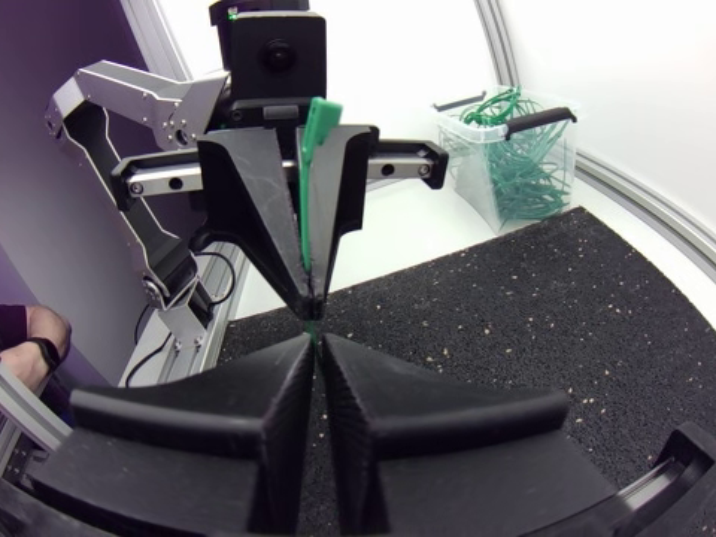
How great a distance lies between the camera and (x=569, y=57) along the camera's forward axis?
0.445m

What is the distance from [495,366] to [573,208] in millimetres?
314

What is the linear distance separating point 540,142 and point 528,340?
0.261 metres

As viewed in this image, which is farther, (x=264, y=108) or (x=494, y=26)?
(x=494, y=26)

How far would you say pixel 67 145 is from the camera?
0.296 metres

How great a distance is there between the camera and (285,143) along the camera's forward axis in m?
0.144

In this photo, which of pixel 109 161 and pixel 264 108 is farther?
pixel 109 161

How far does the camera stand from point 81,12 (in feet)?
3.791

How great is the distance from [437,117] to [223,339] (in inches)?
18.64

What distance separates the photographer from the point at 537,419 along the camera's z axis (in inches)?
1.57

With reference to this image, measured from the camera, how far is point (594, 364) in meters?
0.259

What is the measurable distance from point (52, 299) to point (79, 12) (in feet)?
6.288

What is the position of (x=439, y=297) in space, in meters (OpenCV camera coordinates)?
(0.100, 0.036, 0.408)

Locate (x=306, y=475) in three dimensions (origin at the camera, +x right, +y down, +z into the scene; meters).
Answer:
(-0.042, 0.191, 0.268)

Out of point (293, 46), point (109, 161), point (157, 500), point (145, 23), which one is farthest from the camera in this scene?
point (145, 23)

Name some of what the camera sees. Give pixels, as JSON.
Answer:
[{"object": "transparent bin", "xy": [458, 121]}]

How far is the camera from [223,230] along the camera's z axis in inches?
5.43

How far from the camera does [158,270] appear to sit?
0.383 m
